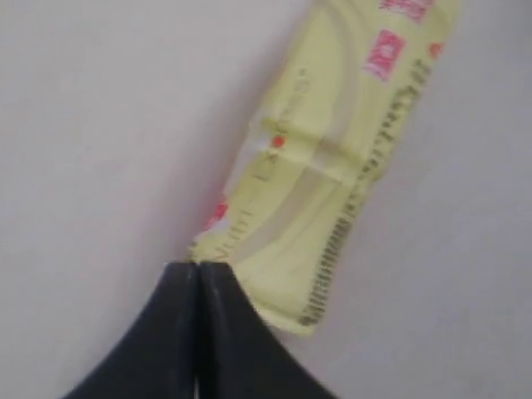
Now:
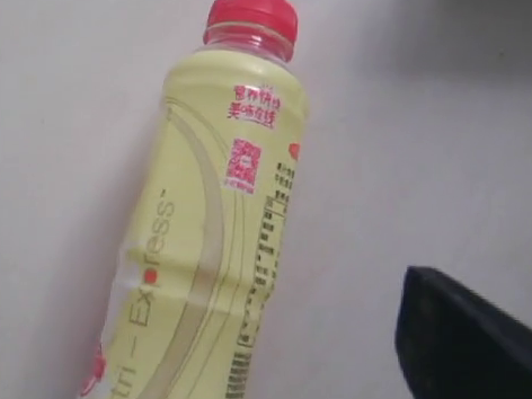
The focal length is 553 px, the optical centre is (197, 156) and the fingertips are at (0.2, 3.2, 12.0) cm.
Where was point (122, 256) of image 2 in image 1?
[253, 126]
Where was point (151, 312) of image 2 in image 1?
[274, 171]
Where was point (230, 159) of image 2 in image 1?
[373, 47]
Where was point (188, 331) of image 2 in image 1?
[303, 190]
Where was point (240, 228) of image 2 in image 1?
[367, 111]
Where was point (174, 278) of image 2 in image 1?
[298, 146]
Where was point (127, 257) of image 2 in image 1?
[261, 124]
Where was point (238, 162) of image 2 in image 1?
[380, 51]
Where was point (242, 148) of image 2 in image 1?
[387, 38]
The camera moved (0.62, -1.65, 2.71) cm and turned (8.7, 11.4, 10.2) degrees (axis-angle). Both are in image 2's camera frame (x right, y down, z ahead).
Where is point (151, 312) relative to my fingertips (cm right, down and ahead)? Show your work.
Match in image 1: (274, 171)
Lens distortion: small
Without the rotation = (274, 171) rotated by (-8.7, -11.4, -10.2) degrees = (173, 251)
Shift in y = 251 − 312 = -61 px
Pixels from centre = 251 − 156 = 95 px
Depth = (focal length × move down − pixels from centre × move ahead) ÷ shift = (553 × (-1.65) − 95 × 2.71) ÷ (-61) = (-912.45 − 257.45) ÷ (-61) = -1169.9 ÷ (-61) = 19.2 cm
Right of the camera = (x − centre x) × depth ÷ focal length = (151 − 197) × 19.2 ÷ 553 = -1.6 cm
Down from the camera = (y − centre y) × depth ÷ focal length = (312 − 156) × 19.2 ÷ 553 = 5.4 cm
Offset = (right, down, depth) − fingertips = (-1.6, 5.4, 19.2) − (0.2, 3.2, 12.0) = (-1.8, 2.2, 7.2) cm
Is that point where the fingertips would close? no
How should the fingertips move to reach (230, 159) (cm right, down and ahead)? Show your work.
Match in image 1: (373, 47)
Lens distortion: small
Without the rotation = (373, 47) rotated by (-8.7, -11.4, -10.2) degrees = (242, 117)
Shift in y = 117 − 159 = -42 px
Pixels from centre = 117 − 156 = -39 px
Depth = (focal length × move down − pixels from centre × move ahead) ÷ shift = (553 × (-1.65) − (-39) × 2.71) ÷ (-42) = (-912.45 − (-105.69)) ÷ (-42) = -806.76 ÷ (-42) = 19.2 cm
Right of the camera = (x − centre x) × depth ÷ focal length = (230 − 197) × 19.2 ÷ 553 = 1.1 cm
Down from the camera = (y − centre y) × depth ÷ focal length = (159 − 156) × 19.2 ÷ 553 = 0.1 cm
Offset = (right, down, depth) − fingertips = (1.1, 0.1, 19.2) − (0.2, 3.2, 12.0) = (0.9, -3.1, 7.2) cm
Is that point where the fingertips would close? no
